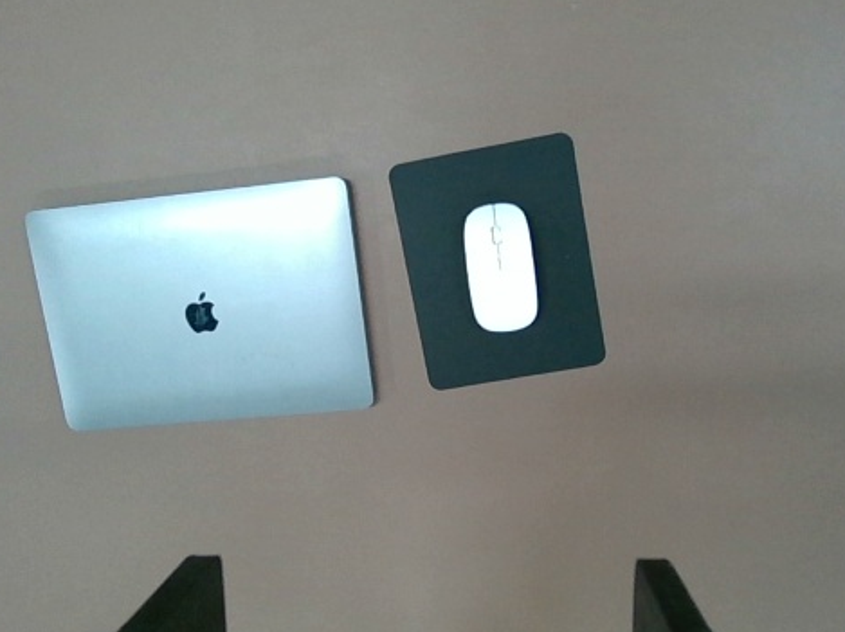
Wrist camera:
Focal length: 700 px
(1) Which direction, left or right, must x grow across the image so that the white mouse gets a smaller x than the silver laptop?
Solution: left
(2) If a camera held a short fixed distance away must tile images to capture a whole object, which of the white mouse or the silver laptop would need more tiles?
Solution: the silver laptop
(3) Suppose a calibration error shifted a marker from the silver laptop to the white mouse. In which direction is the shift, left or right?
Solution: right
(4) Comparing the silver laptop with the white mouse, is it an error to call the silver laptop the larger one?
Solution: no
